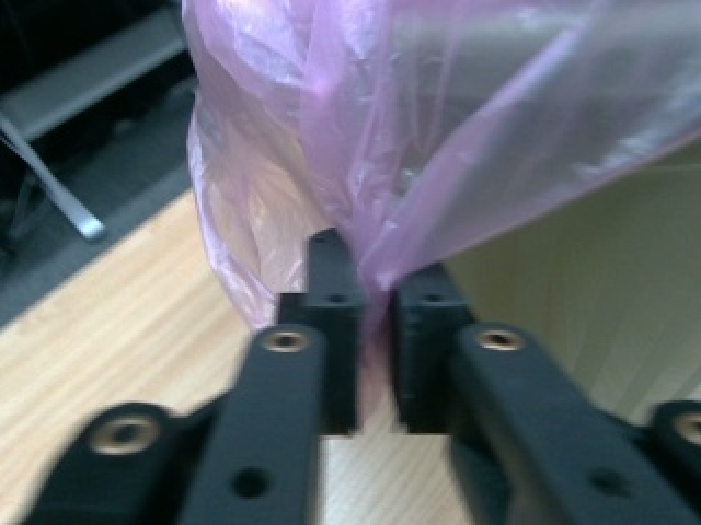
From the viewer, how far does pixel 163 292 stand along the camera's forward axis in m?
0.335

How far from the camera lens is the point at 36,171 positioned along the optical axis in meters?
1.601

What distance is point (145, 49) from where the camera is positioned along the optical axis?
177.1 centimetres

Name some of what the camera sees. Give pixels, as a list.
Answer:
- bin wall [618, 285]
- bag [432, 132]

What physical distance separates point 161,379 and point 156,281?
89mm

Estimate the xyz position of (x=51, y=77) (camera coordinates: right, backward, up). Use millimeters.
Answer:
(-1033, -1580, 640)

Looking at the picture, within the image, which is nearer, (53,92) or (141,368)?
(141,368)

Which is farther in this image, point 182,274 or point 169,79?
point 169,79

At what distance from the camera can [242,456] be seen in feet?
0.171

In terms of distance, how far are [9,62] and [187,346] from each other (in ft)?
5.953

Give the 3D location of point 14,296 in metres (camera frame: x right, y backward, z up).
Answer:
(-1.033, -1.398, -0.104)

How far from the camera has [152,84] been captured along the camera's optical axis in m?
2.049

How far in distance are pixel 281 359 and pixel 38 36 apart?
2034 mm

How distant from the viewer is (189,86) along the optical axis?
2153 mm

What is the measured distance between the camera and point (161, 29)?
1.793m

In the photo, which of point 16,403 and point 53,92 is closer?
point 16,403

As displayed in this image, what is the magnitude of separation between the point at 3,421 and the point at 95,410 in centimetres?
6.5

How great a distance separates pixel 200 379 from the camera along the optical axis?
10.94 inches
